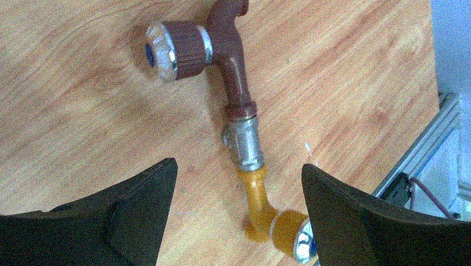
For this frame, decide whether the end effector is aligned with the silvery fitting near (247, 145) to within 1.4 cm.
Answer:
No.
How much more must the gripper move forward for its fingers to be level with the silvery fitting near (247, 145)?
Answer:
4.1 cm.
